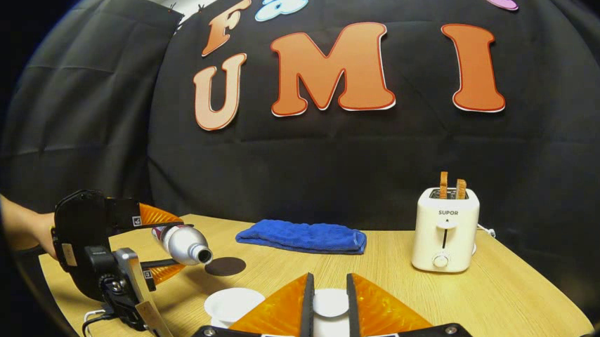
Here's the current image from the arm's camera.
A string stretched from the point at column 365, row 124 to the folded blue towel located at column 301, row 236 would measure 0.39 meters.
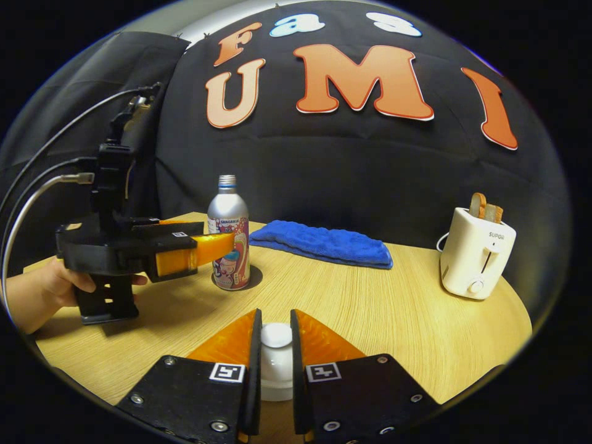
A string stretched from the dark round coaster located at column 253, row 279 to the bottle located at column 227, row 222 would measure 0.14 meters.
